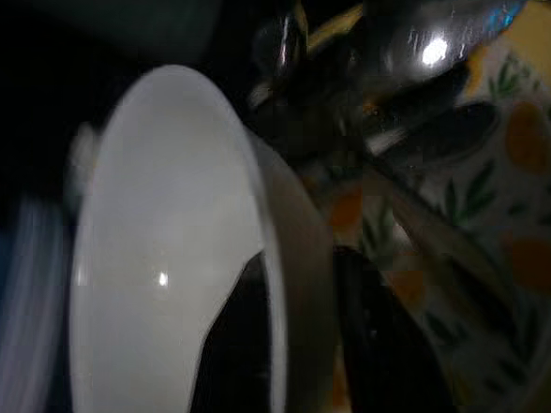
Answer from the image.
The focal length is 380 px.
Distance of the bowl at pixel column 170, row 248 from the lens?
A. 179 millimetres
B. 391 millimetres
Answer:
A
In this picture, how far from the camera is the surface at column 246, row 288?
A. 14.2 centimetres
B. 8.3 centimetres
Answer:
B
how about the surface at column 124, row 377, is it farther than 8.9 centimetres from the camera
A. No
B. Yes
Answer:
B
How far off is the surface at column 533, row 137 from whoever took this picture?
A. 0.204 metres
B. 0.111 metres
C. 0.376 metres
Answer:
B
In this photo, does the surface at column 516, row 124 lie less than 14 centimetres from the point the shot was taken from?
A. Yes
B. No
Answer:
A
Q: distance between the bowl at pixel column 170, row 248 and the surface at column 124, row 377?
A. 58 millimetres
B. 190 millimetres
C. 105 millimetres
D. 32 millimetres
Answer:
A
